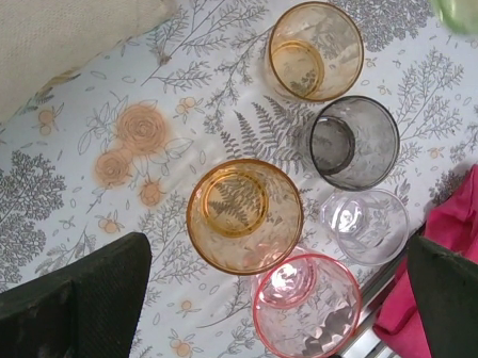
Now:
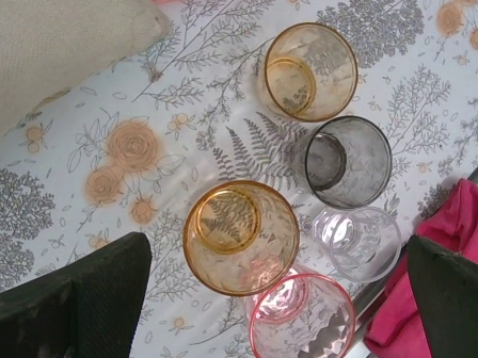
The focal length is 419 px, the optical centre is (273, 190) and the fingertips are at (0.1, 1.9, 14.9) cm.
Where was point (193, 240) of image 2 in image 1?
[200, 224]
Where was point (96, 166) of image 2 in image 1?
[106, 149]
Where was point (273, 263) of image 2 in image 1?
[280, 246]
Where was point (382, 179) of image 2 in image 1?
[390, 160]
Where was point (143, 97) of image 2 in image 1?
[152, 81]
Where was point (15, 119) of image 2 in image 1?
[24, 97]
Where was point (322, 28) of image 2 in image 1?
[328, 7]
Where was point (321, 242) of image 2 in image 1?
[329, 227]
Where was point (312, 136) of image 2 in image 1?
[317, 116]
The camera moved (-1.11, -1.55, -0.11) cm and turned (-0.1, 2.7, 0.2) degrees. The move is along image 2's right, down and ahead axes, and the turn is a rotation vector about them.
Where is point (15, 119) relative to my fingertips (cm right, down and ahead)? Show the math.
Match in image 1: (24, 97)
Lens distortion: small
Corrected for the turn = (24, 97) rotated by (0.1, -2.7, -0.2) degrees = (-4, 94)
Shift in y = 94 − 119 = -25 px
Pixels from centre = 94 − 190 = -96 px
Depth = (focal length × move down − pixels from centre × move ahead) / shift = (419 × (-1.55) − (-96) × (-0.11)) / (-25) = (-649.45 − 10.56) / (-25) = -660.01 / (-25) = 26.4 cm
Right of the camera = (x − centre x) × depth / focal length = (15 − 273) × 26.4 / 419 = -16.3 cm
Down from the camera = (y − centre y) × depth / focal length = (119 − 190) × 26.4 / 419 = -4.5 cm
From the fingertips = (right, down, depth) − fingertips = (-16.3, -4.5, 26.4) − (0.1, 1.9, 14.9) = (-16.4, -6.4, 11.5) cm
Between the fingers? no
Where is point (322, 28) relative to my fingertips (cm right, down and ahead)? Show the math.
Match in image 1: (328, 7)
Lens distortion: small
Corrected for the turn = (328, 7) rotated by (0.1, -2.7, -0.2) degrees = (307, 7)
Shift in y = 7 − 28 = -21 px
Pixels from centre = 7 − 190 = -183 px
Depth = (focal length × move down − pixels from centre × move ahead) / shift = (419 × (-1.55) − (-183) × (-0.11)) / (-21) = (-649.45 − 20.13) / (-21) = -669.58 / (-21) = 31.9 cm
Right of the camera = (x − centre x) × depth / focal length = (322 − 273) × 31.9 / 419 = 3.7 cm
Down from the camera = (y − centre y) × depth / focal length = (28 − 190) × 31.9 / 419 = -12.3 cm
From the fingertips = (right, down, depth) − fingertips = (3.7, -12.3, 31.9) − (0.1, 1.9, 14.9) = (3.6, -14.2, 17.0) cm
Between the fingers? no
